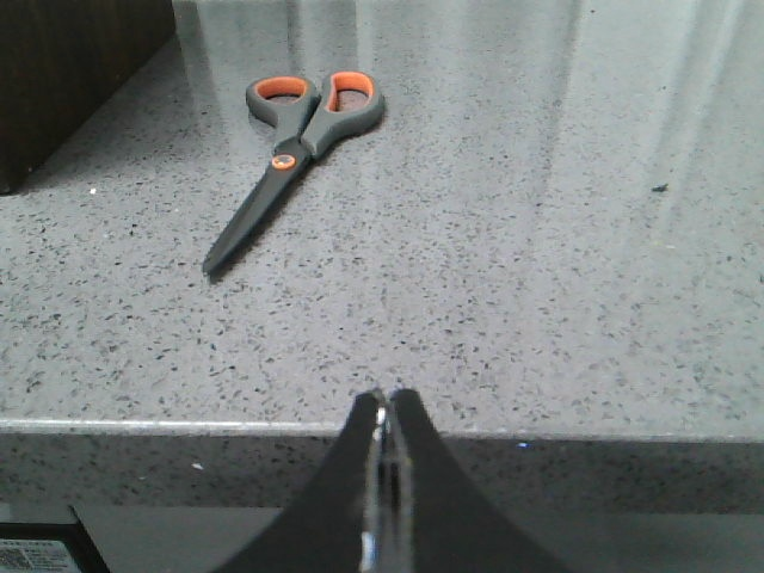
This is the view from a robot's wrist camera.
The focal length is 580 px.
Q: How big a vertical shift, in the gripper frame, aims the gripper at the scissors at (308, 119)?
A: Up: 38 millimeters.
